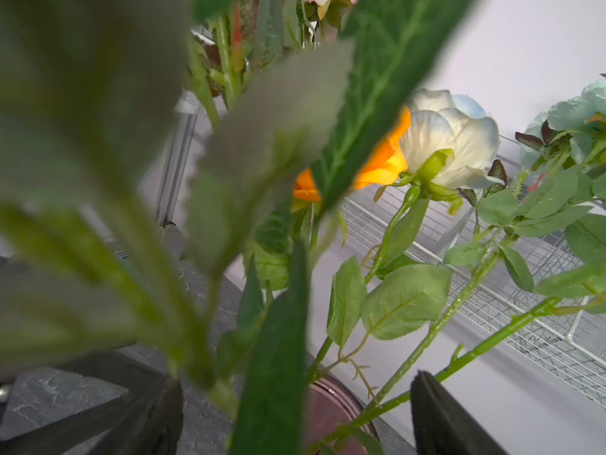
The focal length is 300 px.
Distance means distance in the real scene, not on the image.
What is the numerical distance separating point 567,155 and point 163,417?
33.9 cm

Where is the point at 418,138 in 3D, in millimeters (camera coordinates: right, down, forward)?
(78, -57, 208)

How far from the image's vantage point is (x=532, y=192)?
245 millimetres

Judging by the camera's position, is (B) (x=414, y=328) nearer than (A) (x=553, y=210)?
Yes

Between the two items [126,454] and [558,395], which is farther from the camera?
[558,395]

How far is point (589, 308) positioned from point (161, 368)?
0.857 ft

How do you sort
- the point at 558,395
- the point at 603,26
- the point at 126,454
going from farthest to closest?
1. the point at 558,395
2. the point at 603,26
3. the point at 126,454

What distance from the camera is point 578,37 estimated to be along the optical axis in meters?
0.35

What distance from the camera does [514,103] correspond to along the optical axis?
0.39 m

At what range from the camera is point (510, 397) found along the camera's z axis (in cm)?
42.4

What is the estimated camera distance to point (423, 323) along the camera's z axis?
0.19m

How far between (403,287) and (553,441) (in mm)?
401

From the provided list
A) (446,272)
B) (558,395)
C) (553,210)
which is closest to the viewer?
(446,272)

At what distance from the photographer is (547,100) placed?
0.37 metres

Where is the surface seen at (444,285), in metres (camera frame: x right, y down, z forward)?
(0.084, 0.032, 0.184)

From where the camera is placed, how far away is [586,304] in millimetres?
180

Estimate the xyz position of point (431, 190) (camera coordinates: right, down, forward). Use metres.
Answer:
(0.092, -0.025, 0.219)

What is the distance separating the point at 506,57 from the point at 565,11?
0.07 m

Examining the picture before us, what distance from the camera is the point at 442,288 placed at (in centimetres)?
18.4

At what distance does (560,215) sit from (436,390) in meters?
0.19

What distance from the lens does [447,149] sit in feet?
0.66

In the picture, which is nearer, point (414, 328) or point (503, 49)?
point (414, 328)

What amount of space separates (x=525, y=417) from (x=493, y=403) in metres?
0.04
